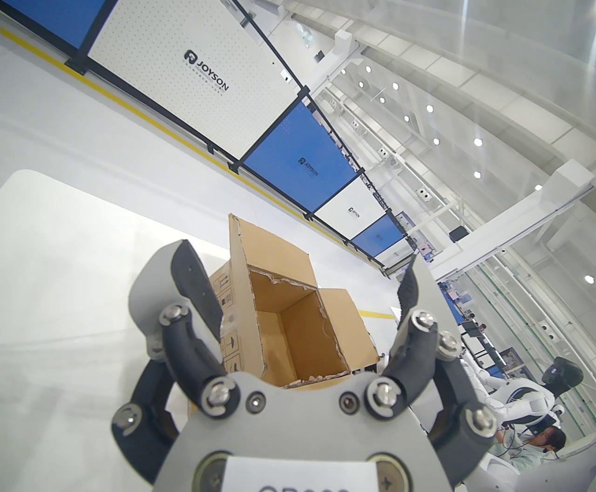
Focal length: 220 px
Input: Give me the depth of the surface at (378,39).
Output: 18.8 feet
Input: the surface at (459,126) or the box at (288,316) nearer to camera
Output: the box at (288,316)
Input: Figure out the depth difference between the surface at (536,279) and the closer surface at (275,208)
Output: 8.3 feet
